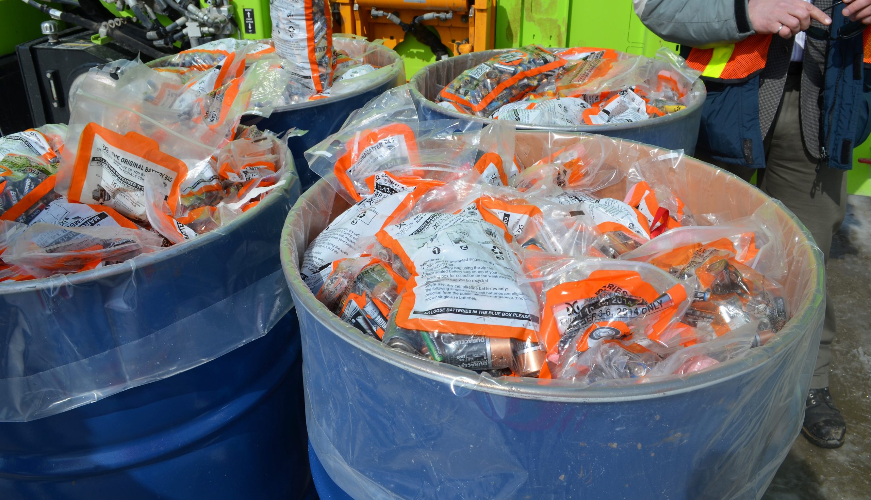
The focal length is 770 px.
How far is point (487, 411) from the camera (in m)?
0.726
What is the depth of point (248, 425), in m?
1.108
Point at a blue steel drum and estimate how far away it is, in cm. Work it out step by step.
Location: (638, 130)
Endpoints: (408, 80), (696, 130)
Size in the image = sqrt((696 - 408)**2 + (130 - 80)**2) = 292 px
True size ~ 50.4 cm
Depth = focal length * true size / size in the image = 770 * 50.4 / 292 = 132.9 cm
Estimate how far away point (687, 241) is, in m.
0.976
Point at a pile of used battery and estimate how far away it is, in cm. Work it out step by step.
Location: (533, 251)
Endpoints: (334, 213), (784, 307)
Size in the image = sqrt((784 - 334)**2 + (307 - 213)**2) = 460 px
True size ~ 56.5 cm
Depth = focal length * true size / size in the image = 770 * 56.5 / 460 = 94.6 cm
